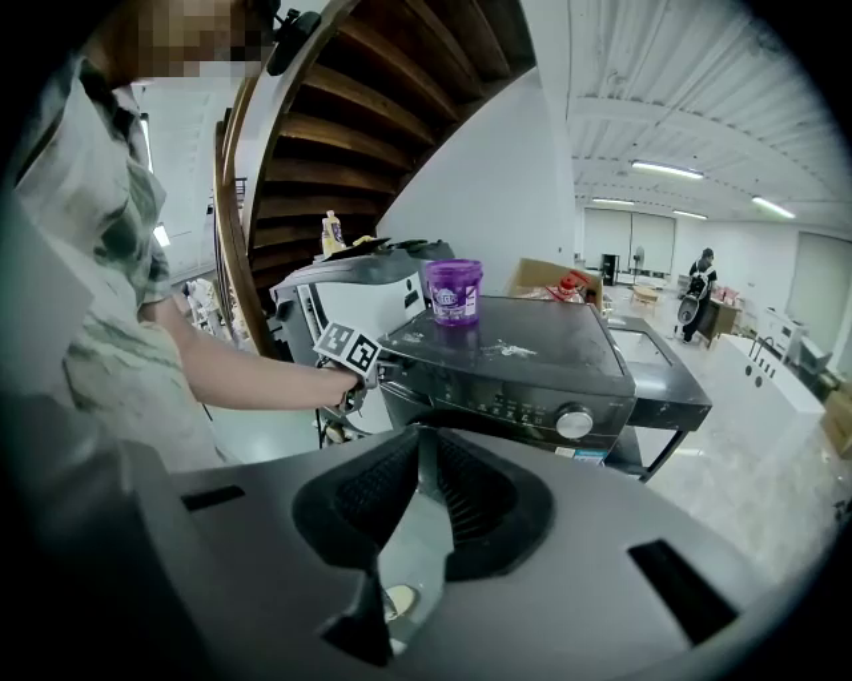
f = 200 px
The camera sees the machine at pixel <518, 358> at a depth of 40.7 centimetres.
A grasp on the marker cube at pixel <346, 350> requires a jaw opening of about 5.9 centimetres.
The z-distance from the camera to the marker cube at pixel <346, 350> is 30.5 centimetres.
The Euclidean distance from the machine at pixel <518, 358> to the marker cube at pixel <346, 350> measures 33.9 centimetres.
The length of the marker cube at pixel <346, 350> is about 10.0 centimetres.
